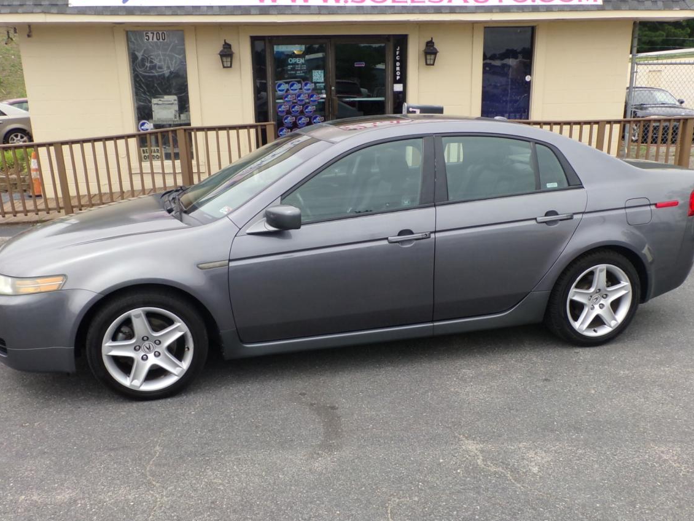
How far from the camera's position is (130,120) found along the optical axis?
1106 centimetres

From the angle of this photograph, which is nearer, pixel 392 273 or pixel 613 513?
pixel 613 513

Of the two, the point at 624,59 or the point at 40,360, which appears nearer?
the point at 40,360

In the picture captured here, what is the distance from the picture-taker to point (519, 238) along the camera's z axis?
15.2 feet

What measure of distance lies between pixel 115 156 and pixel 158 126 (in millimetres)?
919

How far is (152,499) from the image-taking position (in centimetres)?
324

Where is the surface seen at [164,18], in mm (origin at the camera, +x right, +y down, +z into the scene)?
(-2541, -3355, 10081)

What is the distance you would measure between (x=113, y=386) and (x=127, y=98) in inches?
306

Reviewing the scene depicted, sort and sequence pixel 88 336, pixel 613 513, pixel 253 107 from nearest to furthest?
pixel 613 513 → pixel 88 336 → pixel 253 107

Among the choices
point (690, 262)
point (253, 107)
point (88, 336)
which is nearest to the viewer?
point (88, 336)

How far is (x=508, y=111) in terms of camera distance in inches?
469

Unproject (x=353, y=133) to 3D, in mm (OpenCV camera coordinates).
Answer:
(41, -828, 4703)

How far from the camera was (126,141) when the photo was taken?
907cm

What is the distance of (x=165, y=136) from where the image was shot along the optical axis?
11.2m

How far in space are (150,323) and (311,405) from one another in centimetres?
106

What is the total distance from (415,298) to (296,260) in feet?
2.67

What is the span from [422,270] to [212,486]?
6.17ft

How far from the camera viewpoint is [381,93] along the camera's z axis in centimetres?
1173

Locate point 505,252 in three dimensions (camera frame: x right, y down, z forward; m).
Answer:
(1.01, -0.05, 4.62)

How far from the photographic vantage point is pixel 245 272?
422 cm

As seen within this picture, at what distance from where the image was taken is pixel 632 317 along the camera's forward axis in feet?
16.5

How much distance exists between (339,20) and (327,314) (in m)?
7.06

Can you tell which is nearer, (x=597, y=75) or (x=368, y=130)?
(x=368, y=130)
